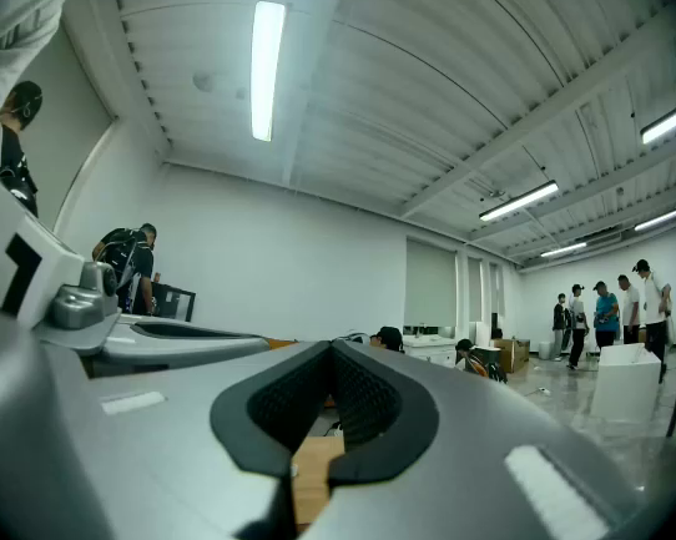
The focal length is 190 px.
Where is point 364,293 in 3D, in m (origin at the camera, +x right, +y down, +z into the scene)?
(0.374, 0.333, 2.604)

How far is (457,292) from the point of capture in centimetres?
335.7

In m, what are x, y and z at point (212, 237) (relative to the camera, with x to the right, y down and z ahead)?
(-1.561, -0.378, 2.041)

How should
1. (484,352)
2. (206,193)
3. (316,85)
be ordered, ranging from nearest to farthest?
(316,85), (206,193), (484,352)

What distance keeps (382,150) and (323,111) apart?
2.468ft

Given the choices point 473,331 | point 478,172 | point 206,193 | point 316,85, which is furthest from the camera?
point 473,331

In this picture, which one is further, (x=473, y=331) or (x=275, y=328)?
(x=473, y=331)

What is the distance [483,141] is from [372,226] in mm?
1835

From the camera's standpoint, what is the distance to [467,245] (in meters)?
3.499

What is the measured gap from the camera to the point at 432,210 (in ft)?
9.030

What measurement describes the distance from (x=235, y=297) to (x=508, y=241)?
5183mm

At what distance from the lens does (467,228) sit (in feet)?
10.345

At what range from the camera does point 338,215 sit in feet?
8.689

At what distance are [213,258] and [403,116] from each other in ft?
8.406

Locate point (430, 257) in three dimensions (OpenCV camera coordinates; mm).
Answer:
(1701, -206, 3231)

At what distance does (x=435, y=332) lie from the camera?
3.120 meters

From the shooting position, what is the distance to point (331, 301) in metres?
2.433

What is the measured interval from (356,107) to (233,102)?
120.3 centimetres

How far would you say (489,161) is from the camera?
1.369 metres

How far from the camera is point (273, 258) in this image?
2.271 m

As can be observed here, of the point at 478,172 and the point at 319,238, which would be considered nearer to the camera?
the point at 478,172

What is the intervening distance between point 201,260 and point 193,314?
0.663m

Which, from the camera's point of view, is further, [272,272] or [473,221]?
[473,221]
